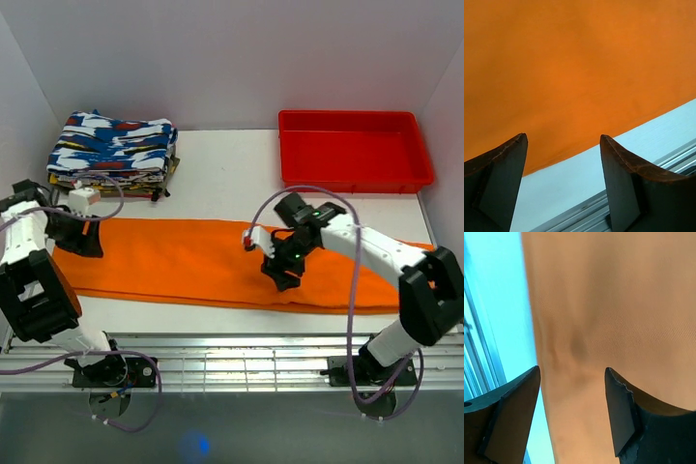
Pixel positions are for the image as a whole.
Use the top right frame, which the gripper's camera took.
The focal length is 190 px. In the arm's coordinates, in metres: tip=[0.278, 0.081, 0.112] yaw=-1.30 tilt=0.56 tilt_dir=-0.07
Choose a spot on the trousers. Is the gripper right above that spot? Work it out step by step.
Trousers: pixel (564, 63)
Going straight down, the gripper lands at: (550, 105)
Gap right in the picture ≈ 0.017 m
Gap up in the picture ≈ 0.050 m
Picture right, in the arm's axes = (cos(yaw), sin(yaw)) = (cos(-1.30), sin(-1.30)) = (0.267, -0.964)
Picture up, in the arm's axes = (-sin(yaw), cos(yaw)) = (0.964, 0.267)
Move = gap right × picture right + gap up × picture up = 0.017 × (0.267, -0.964) + 0.050 × (0.964, 0.267) = (0.053, -0.003) m
Target = tip + move = (0.278, 0.081) + (0.053, -0.003) = (0.331, 0.078) m
Length of the move = √(0.053² + (-0.003)²) = 0.053 m
Lined up (within 0.02 m)? 0.053 ≥ 0.02, so no
